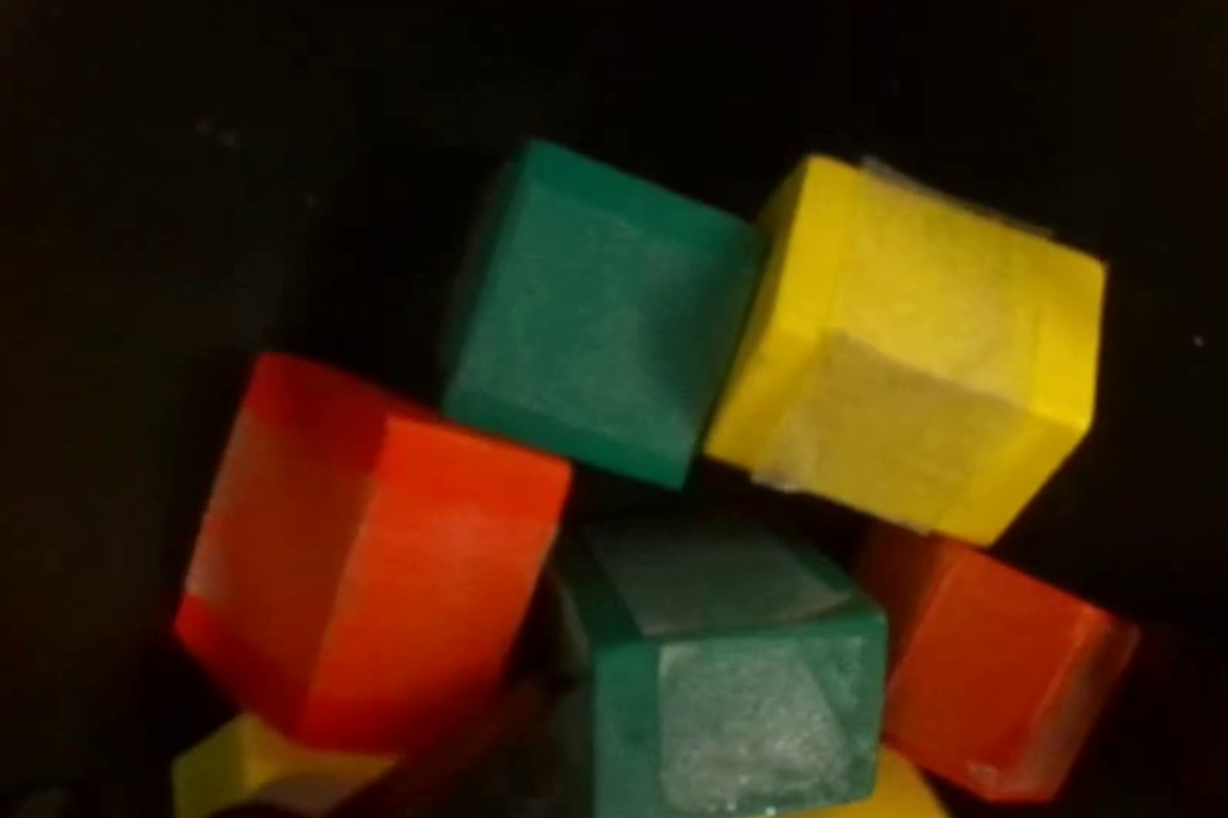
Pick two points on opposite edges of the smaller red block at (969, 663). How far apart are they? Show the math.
Real span ≈ 3.0 cm
Edge pixels: (920, 768), (1016, 568)
Apparent span = √((1016 - 920)² + (768 - 568)²) = 222 px
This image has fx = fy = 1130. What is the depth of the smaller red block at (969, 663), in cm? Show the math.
Distance = focal length × real span / apparent span = 1130 × 3.0 / 222 = 15.3 cm
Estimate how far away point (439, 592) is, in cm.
12.7
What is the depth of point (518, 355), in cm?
12.4
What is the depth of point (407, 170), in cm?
14.3
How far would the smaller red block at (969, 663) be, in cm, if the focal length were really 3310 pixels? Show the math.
Distance = focal length × real span / apparent span = 3310 × 3.0 / 222 = 44.7 cm
